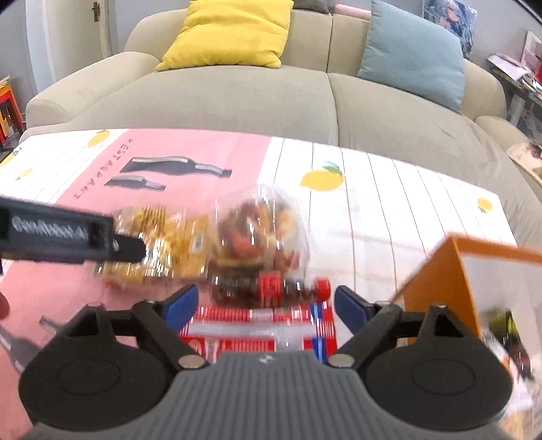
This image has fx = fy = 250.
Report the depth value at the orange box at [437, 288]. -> 13.0 centimeters
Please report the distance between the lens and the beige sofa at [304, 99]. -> 56.2 centimeters
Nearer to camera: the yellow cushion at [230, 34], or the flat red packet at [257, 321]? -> the flat red packet
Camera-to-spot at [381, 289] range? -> 23.0 centimeters
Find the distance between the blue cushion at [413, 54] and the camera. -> 67.6 centimeters
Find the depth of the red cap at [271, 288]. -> 19.7 centimeters
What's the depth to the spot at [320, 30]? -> 79.7 centimeters
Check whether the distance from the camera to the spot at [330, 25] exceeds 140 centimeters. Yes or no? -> no
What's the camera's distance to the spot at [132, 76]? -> 75.9 centimeters
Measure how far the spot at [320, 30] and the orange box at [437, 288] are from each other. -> 109.4 centimeters
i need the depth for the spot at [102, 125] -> 46.2 centimeters
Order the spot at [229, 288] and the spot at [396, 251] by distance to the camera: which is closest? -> the spot at [229, 288]
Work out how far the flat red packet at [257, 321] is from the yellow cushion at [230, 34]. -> 91.6 centimeters
